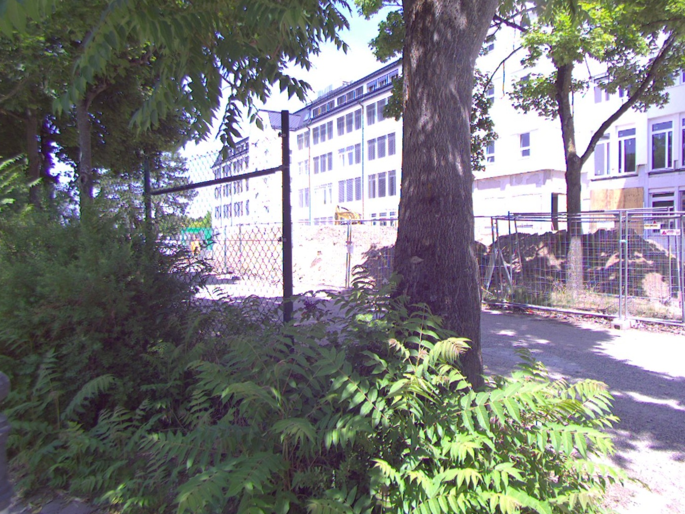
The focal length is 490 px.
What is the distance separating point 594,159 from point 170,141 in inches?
1534

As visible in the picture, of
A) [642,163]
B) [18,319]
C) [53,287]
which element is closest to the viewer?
[53,287]

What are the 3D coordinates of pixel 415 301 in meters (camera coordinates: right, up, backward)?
(0.40, -0.23, -2.72)

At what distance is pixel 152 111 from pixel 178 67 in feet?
0.90

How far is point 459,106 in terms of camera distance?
9.51ft

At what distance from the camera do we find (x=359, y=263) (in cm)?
291

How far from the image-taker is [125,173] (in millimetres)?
17633

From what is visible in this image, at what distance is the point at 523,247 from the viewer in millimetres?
14827

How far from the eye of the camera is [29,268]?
371 cm

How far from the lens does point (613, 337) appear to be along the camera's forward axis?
304 inches

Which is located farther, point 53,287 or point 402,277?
point 53,287

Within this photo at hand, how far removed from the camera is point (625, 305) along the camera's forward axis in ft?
31.6

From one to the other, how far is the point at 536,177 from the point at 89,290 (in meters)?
34.0

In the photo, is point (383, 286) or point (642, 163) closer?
point (383, 286)

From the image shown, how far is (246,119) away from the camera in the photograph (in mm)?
2528

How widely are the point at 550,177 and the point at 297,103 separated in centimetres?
3477

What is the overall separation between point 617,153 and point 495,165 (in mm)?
7834

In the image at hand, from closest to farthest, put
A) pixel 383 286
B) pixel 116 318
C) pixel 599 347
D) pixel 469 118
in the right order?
1. pixel 383 286
2. pixel 469 118
3. pixel 116 318
4. pixel 599 347

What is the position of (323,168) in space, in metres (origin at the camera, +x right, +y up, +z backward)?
(-2.51, 11.18, -64.87)

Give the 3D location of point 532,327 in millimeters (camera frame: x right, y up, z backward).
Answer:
(3258, -1163, -8512)

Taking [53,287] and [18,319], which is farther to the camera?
[18,319]

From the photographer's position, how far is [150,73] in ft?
7.14

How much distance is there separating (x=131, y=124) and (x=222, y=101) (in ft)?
1.40
